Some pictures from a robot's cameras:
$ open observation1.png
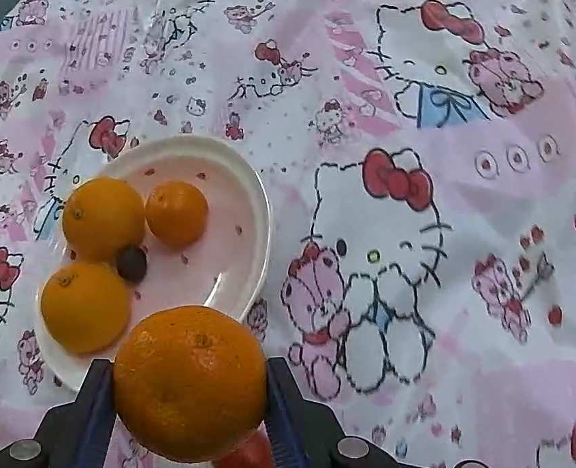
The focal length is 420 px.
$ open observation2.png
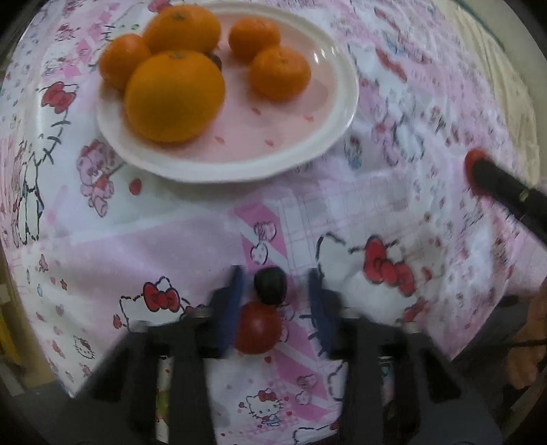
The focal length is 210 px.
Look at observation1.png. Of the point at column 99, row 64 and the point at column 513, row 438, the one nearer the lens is the point at column 513, row 438.
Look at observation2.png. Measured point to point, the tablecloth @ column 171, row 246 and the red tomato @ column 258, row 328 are three inches apart.
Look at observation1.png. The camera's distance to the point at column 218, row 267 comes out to eleven inches.
